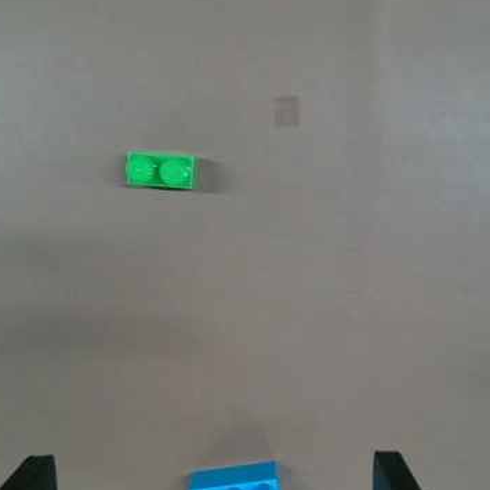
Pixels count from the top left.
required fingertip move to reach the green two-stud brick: Left by 8.7 centimeters, up by 11.8 centimeters, forward by 34.3 centimeters
